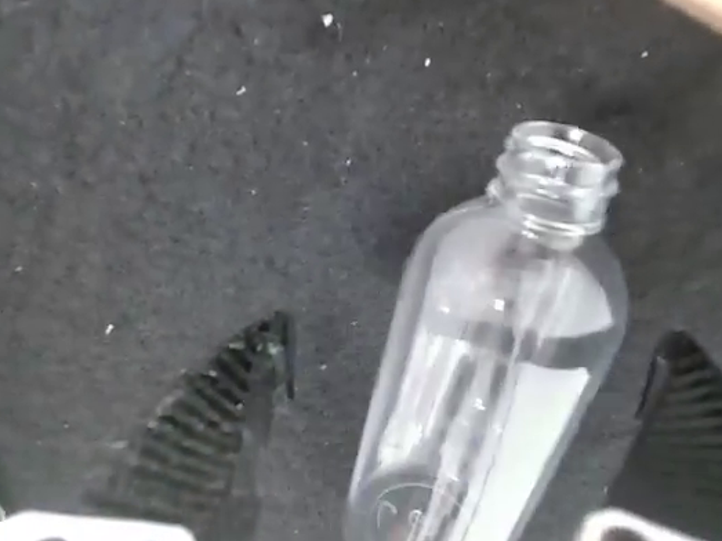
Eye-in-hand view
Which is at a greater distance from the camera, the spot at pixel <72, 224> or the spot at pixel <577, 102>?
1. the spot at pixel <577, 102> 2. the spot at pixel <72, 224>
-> 2
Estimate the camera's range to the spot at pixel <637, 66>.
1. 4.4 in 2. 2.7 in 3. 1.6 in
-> 1
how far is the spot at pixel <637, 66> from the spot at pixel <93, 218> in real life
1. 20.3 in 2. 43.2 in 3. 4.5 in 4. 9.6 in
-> 3
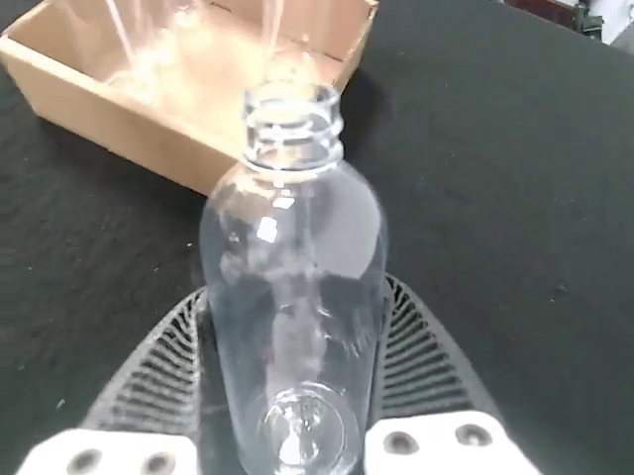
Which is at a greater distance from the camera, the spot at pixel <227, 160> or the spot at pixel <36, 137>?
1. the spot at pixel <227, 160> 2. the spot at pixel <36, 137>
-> 2
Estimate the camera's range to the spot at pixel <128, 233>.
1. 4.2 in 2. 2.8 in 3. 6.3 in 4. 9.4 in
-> 4
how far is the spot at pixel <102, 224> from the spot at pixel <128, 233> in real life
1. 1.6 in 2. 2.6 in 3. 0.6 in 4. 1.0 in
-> 3
